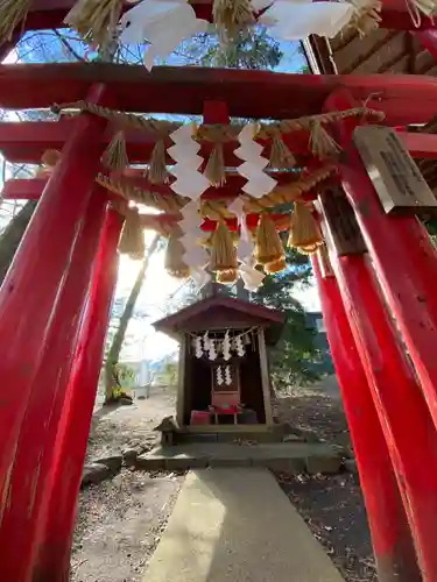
longest side of the straw rope seen at (217, 128)	4.0 ft
longest side of the hanging straw tassel seen at (269, 246)	0.9 ft
longest side of the stone paving slab seen at (245, 456)	7.3 ft
distance camera to the hanging straw tassel seen at (269, 246)	6.0 ft
the stone paving slab seen at (245, 456) depth estimate	14.6 ft
the straw rope seen at (217, 128) depth estimate	5.0 ft
